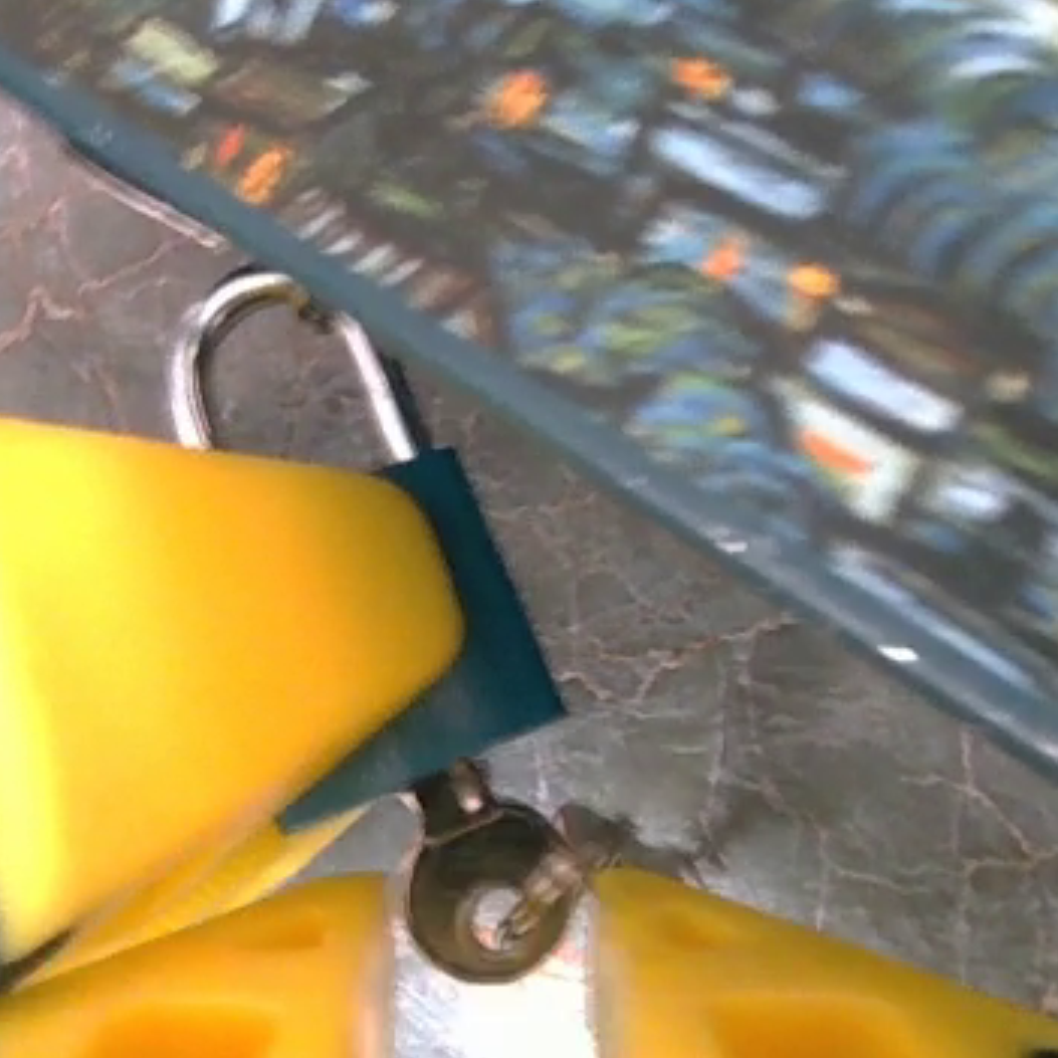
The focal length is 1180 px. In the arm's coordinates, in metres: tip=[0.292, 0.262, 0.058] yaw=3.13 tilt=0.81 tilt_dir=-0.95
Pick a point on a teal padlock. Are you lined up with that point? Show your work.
Teal padlock: pixel (495, 694)
Where the gripper would land if lowered straight down: (696, 861)
Offset right in the picture ≈ 0.001 m
Offset up in the picture ≈ 0.018 m
Picture right, in the arm's axes = (cos(yaw), sin(yaw)) = (cos(3.13), sin(3.13)) = (-1.000, 0.012)
Picture up, in the arm's axes = (-sin(yaw), cos(yaw)) = (-0.012, -1.000)
Move = offset right * picture right + offset up * picture up = 0.001 * (-1.000, 0.012) + 0.018 * (-0.012, -1.000) = (-0.001, -0.018) m
Target = tip + move = (0.292, 0.262) + (-0.001, -0.018) = (0.291, 0.244) m
Distance to move = sqrt((-0.001)^2 + (-0.018)^2) = 0.018 m
Lined up (within 0.02 m)? 0.018 < 0.02, so yes
